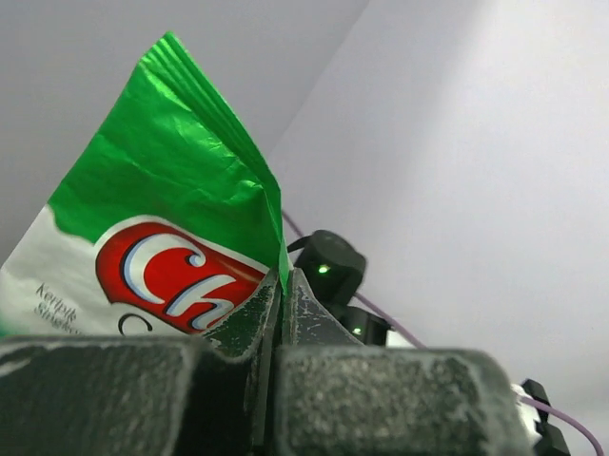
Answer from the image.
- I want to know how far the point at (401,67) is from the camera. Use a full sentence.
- Along the camera's viewing axis, the point at (401,67) is 71.7 cm out.
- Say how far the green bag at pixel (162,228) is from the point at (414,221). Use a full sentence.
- In the real scene, the green bag at pixel (162,228) and the point at (414,221) are separated by 68.4 cm, point to point.
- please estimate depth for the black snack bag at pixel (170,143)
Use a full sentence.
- I can't see the black snack bag here.
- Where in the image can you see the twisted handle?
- I can't see the twisted handle here.
